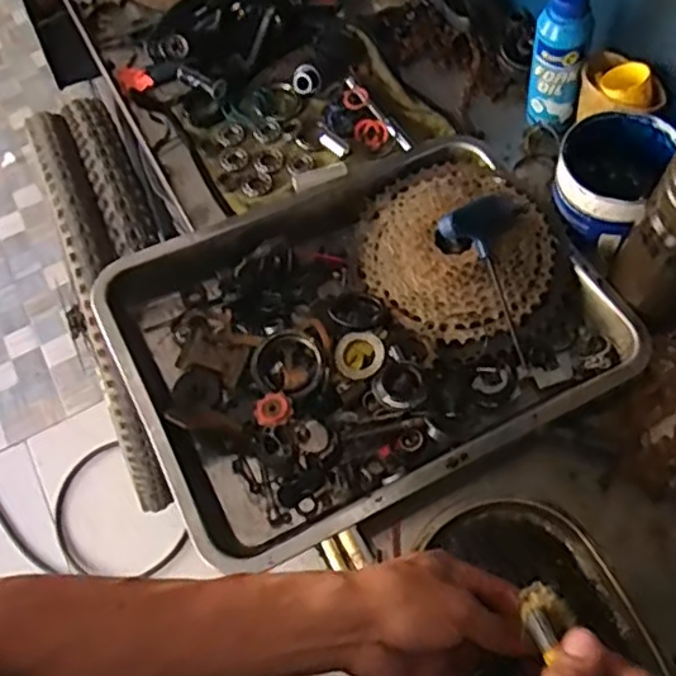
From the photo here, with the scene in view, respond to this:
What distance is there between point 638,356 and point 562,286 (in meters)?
0.087

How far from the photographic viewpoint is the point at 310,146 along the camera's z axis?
75.0cm

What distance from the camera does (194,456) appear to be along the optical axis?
22.80 inches

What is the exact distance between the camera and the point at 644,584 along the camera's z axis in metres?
0.560

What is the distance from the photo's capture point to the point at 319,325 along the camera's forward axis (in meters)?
0.618

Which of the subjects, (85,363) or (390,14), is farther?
(85,363)

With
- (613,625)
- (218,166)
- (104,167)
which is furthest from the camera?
(104,167)

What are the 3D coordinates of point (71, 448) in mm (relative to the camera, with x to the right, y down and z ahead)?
(-566, 235, 1534)

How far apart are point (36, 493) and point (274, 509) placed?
1142 millimetres

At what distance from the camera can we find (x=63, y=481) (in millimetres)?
1517

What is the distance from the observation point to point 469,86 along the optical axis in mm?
771

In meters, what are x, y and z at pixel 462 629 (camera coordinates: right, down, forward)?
(0.075, 0.176, 0.436)

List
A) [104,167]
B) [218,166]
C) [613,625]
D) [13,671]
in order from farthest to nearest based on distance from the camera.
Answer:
[104,167]
[218,166]
[613,625]
[13,671]

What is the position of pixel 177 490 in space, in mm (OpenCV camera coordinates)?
(-116, 111, 525)

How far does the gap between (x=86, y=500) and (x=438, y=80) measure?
1.123m

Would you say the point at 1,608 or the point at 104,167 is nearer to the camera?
the point at 1,608

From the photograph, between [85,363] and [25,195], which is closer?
[85,363]

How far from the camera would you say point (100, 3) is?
0.863 metres

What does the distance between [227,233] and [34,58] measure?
1.690 m

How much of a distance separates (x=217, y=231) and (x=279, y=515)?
25.6 cm

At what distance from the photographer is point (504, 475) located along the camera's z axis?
0.590m

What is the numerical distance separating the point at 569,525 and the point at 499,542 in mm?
54

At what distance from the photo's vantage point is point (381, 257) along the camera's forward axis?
651mm
